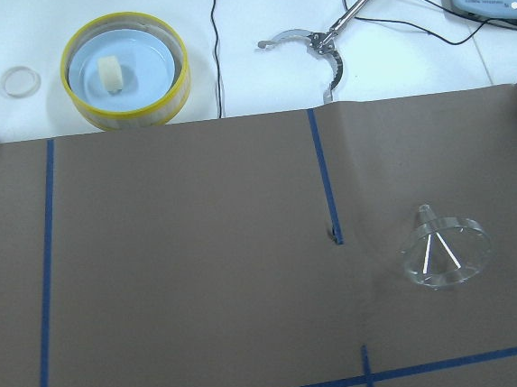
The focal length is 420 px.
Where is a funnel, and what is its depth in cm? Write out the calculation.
Location: (443, 251)
Edge pixels: (409, 240), (485, 264)
Size in the image = √((485 - 409)² + (264 - 240)²) = 80 px
Actual size ≈ 11.5 cm
Depth = focal length · actual size / size in the image = 420 · 11.5 / 80 = 60.4 cm
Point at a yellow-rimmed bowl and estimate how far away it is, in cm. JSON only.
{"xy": [124, 67], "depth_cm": 72.6}
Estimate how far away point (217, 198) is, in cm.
60.8
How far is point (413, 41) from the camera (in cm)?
85.2
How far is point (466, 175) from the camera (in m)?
0.640
